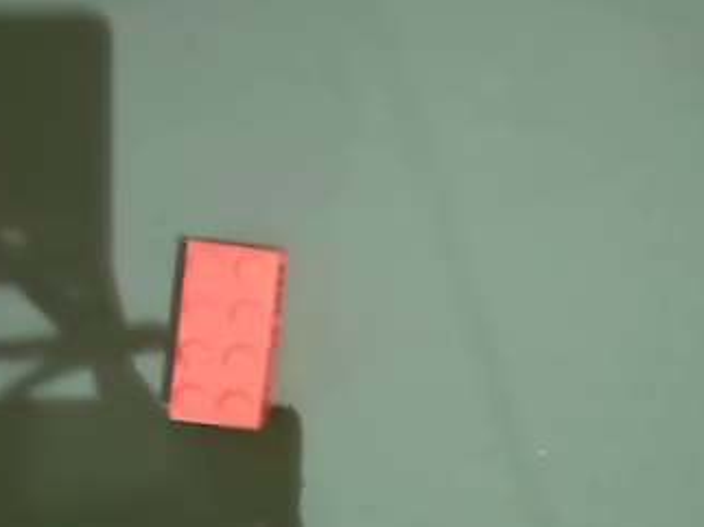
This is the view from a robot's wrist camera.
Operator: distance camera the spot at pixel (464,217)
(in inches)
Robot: 6.0 in
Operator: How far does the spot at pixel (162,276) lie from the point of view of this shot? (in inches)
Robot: 6.3 in
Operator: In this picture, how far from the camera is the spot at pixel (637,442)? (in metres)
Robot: 0.142 m
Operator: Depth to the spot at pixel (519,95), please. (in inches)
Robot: 6.1 in
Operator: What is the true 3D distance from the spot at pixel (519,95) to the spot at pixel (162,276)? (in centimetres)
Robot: 8.1 cm
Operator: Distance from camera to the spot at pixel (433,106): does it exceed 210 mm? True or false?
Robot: false
